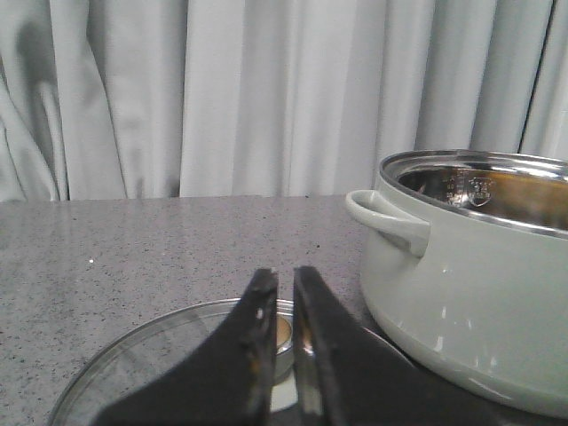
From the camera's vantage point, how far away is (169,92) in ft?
2.08

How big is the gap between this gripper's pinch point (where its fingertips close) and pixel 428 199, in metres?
0.20

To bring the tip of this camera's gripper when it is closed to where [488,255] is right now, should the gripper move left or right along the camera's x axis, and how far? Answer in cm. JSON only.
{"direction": "right", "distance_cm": 12.0}

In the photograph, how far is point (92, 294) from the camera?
1.342 ft

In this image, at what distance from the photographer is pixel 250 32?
2.084 ft

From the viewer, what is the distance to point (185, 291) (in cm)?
42.3

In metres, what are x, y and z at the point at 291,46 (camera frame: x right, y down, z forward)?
(0.011, -0.227, 0.671)

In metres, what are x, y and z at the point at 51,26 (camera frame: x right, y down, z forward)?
(-0.308, -0.223, 0.583)

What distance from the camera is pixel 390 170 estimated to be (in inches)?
15.22

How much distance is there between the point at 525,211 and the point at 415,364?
0.719 ft

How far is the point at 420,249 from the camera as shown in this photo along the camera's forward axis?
0.29 m

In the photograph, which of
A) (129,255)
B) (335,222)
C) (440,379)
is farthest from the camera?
(335,222)

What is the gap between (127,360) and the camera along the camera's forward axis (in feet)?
1.07

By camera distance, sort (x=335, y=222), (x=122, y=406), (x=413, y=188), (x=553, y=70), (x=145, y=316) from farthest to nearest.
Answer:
(x=553, y=70)
(x=335, y=222)
(x=413, y=188)
(x=145, y=316)
(x=122, y=406)

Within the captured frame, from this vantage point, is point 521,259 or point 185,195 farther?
point 185,195

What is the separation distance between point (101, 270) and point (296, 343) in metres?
0.40

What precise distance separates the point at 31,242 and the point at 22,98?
8.70 inches

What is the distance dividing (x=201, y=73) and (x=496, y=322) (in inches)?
19.84

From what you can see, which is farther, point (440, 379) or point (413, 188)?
point (413, 188)

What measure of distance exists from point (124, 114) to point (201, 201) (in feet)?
0.55

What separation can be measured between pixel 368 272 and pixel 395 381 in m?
0.30

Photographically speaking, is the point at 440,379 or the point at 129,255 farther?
the point at 129,255

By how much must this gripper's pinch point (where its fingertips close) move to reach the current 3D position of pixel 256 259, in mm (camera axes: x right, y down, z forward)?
(-31, 40, 379)

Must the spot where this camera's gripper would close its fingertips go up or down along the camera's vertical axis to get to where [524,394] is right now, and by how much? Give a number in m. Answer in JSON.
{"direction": "down", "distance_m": 0.089}

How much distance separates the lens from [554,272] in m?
0.24

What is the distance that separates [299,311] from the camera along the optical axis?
9.5cm

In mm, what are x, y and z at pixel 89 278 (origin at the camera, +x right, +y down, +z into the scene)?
(-193, 82, 435)
